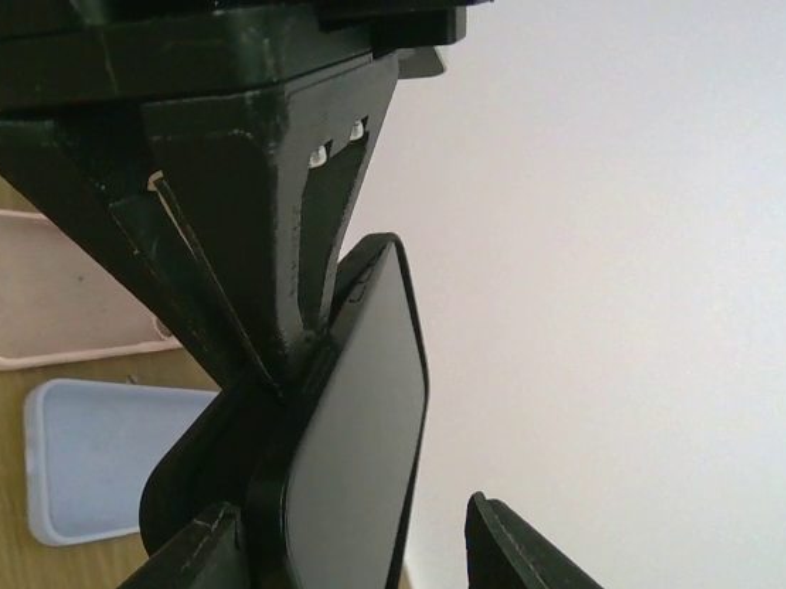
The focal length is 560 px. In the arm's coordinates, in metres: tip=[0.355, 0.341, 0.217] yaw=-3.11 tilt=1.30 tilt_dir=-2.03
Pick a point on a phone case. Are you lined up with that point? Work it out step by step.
Phone case: at (99, 438)
Spot straight below the gripper: (315, 538)
Offset right in the image ≈ 0.071 m (as if seen from straight overhead; perspective puts the point's pixel left of the landing spot)
Offset up in the image ≈ 0.085 m
Image right, in the arm's axes = (cos(yaw), sin(yaw)) = (cos(-3.11), sin(-3.11)) = (-1.000, -0.032)
Image up, in the arm's axes = (-sin(yaw), cos(yaw)) = (0.032, -1.000)
Move = offset right × image right + offset up × image up = 0.071 × (-1.000, -0.032) + 0.085 × (0.032, -1.000) = (-0.068, -0.087) m
Target = tip + move = (0.355, 0.341) + (-0.068, -0.087) = (0.287, 0.254) m
Distance to move = √((-0.068)² + (-0.087)²) = 0.110 m
Lined up (within 0.02 m)? 0.110 ≥ 0.02, so no
